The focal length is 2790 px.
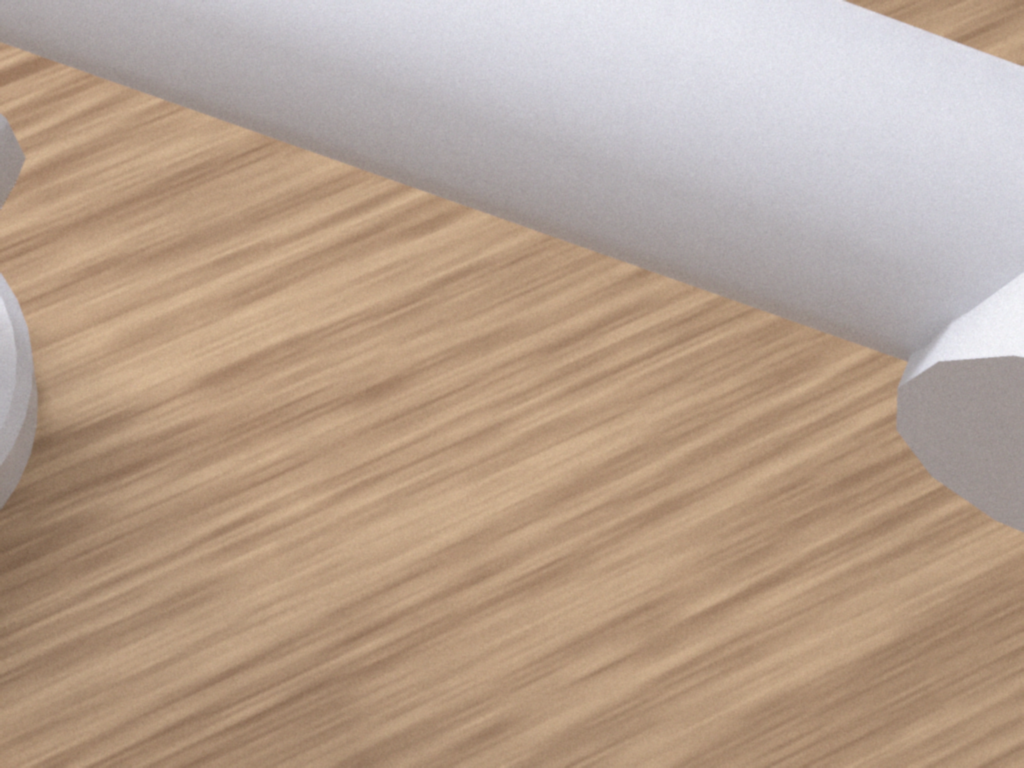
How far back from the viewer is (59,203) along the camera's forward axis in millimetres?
796

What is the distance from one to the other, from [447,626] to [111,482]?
3.95 inches

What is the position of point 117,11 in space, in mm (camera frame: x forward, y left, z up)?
(480, 68, 64)

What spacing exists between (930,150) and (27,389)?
323 mm

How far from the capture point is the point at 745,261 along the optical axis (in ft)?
1.640

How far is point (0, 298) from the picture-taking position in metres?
0.745

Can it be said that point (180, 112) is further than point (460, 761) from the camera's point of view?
Yes

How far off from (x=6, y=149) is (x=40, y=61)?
0.510ft

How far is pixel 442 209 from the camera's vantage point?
0.808m

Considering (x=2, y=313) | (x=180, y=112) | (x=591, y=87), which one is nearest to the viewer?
(x=591, y=87)

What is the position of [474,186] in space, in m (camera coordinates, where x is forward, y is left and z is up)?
(0.498, 0.007, 0.035)

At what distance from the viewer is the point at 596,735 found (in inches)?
29.65

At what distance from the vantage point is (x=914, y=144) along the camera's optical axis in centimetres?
49.0

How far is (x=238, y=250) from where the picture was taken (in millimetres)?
796

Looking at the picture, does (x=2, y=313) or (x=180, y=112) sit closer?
(x=2, y=313)

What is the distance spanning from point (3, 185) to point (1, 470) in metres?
0.099

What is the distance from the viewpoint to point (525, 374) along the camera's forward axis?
791 mm

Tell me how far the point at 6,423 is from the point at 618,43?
0.982 ft

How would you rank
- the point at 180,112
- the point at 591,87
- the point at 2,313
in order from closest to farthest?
the point at 591,87, the point at 2,313, the point at 180,112

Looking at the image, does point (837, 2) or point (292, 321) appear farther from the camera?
point (292, 321)

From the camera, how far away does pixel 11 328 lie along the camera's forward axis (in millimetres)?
742

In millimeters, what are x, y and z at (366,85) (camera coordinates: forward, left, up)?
(484, 25, 52)

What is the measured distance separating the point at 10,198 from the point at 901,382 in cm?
35.8
